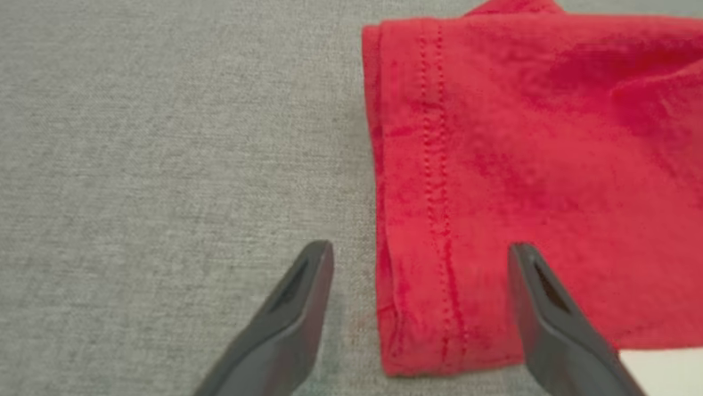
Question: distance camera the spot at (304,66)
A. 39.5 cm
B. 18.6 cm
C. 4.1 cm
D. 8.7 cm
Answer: B

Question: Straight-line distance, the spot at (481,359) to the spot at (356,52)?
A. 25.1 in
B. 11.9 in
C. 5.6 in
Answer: C

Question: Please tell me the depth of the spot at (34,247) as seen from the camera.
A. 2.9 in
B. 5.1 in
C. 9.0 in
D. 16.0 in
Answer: B

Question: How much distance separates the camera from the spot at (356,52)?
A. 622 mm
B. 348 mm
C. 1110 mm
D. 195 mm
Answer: D

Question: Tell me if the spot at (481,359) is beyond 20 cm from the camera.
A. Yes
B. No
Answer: B

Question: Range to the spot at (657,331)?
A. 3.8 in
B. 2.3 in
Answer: A

